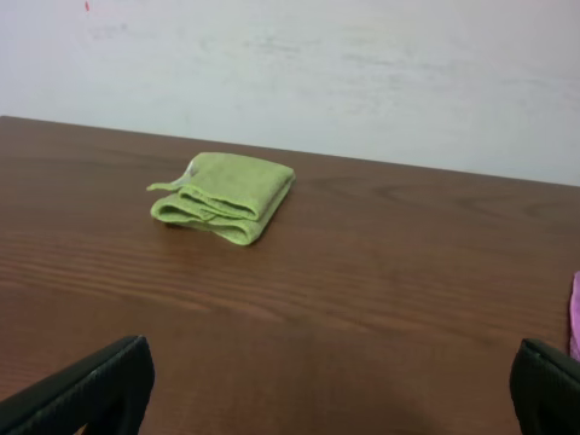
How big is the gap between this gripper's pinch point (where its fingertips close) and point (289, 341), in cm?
22.5

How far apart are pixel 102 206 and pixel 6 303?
0.514 feet

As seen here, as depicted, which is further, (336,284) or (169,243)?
(169,243)

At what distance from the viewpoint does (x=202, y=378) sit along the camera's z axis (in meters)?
0.282

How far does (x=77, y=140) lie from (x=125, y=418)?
2.049 ft

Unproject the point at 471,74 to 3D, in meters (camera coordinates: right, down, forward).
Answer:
(0.267, -0.210, 0.549)

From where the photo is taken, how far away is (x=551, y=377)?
0.073m

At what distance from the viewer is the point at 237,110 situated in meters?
0.643

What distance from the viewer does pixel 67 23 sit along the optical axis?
62.9cm

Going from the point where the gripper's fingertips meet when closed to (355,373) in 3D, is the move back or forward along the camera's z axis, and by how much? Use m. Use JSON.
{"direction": "forward", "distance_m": 0.191}

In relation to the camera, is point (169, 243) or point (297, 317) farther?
point (169, 243)

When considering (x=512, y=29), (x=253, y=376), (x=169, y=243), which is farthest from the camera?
(x=512, y=29)

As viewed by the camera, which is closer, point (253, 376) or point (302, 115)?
point (253, 376)

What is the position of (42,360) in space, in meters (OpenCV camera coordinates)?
(-0.172, 0.101, 0.292)

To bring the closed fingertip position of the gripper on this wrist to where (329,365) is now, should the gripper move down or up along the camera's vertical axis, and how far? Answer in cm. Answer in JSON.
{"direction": "down", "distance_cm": 7.7}

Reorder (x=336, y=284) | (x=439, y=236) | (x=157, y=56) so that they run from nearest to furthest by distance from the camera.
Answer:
(x=336, y=284) → (x=439, y=236) → (x=157, y=56)

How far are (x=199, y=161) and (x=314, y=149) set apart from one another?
0.720 ft

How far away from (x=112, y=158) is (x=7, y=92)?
0.286 m

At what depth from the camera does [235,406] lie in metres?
0.264

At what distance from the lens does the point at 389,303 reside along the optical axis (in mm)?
348

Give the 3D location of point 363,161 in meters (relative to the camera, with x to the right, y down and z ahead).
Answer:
(0.116, -0.088, 0.611)

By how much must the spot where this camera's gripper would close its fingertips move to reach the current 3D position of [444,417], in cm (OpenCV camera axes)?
(9.6, 10.3, 16.2)

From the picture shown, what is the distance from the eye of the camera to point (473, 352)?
303mm

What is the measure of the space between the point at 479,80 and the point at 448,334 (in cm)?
40.6

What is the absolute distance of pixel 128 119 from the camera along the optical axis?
683mm

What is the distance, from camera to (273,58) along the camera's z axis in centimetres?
59.6

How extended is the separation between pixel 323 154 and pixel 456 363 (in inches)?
16.64
